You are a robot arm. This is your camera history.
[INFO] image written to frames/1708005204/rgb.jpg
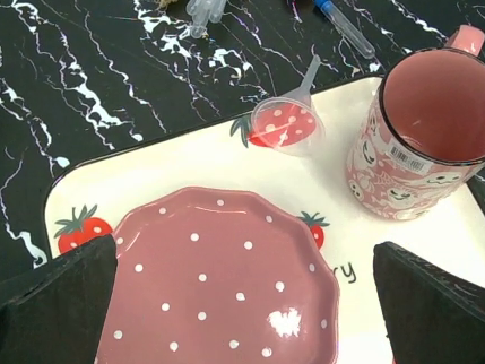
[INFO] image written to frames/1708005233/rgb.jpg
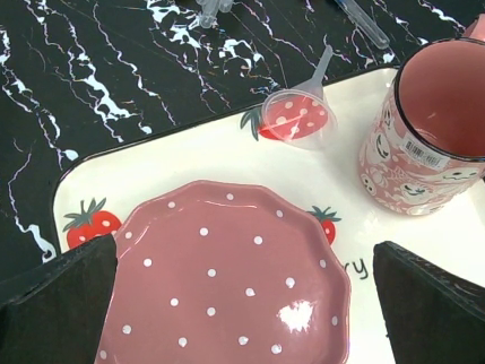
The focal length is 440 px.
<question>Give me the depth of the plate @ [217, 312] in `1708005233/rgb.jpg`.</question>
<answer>33 cm.</answer>
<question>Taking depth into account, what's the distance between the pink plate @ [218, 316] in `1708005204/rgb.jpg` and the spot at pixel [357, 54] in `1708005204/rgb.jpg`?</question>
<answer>28 cm.</answer>
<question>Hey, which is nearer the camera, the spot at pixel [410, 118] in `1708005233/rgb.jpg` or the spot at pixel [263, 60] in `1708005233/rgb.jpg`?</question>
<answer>The spot at pixel [410, 118] in `1708005233/rgb.jpg`.</answer>
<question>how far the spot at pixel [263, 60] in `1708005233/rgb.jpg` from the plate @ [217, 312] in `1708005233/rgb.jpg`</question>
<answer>24 cm.</answer>
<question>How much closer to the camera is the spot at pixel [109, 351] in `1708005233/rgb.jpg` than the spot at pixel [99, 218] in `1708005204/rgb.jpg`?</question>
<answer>6 cm.</answer>
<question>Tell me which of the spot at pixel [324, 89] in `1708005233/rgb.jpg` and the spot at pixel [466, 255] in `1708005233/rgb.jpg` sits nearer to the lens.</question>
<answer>The spot at pixel [466, 255] in `1708005233/rgb.jpg`.</answer>
